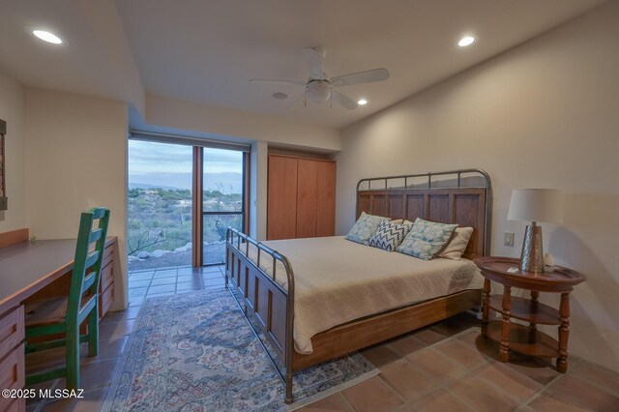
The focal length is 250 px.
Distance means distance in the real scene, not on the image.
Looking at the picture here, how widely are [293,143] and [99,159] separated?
2.74 metres

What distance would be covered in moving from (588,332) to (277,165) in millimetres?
4092

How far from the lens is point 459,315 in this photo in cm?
270

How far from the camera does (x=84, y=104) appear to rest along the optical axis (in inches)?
99.4

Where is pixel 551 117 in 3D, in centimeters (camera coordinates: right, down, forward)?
(211, -77, 214)

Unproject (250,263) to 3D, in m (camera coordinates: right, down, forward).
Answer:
(-0.56, 0.54, 2.30)

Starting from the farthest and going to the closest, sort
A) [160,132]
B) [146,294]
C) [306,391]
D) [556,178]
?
[160,132], [146,294], [556,178], [306,391]

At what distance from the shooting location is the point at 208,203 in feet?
14.8

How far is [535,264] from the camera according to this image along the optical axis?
1.92 metres

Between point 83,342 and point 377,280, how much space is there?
93.6 inches

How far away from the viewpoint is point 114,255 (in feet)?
8.66

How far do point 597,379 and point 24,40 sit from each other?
4.64 meters

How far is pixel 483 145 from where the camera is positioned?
2635mm

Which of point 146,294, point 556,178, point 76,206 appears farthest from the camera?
point 146,294

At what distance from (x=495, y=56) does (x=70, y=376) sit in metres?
4.37

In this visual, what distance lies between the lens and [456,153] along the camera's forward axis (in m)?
2.88

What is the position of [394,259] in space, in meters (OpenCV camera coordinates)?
(0.86, 0.55, 2.50)

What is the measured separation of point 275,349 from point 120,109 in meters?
2.88

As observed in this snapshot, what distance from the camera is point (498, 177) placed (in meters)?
2.51

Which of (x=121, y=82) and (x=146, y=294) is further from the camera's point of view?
(x=146, y=294)

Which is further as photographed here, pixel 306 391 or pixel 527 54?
pixel 527 54

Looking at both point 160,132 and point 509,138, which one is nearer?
point 509,138

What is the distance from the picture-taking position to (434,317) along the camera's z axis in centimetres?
222
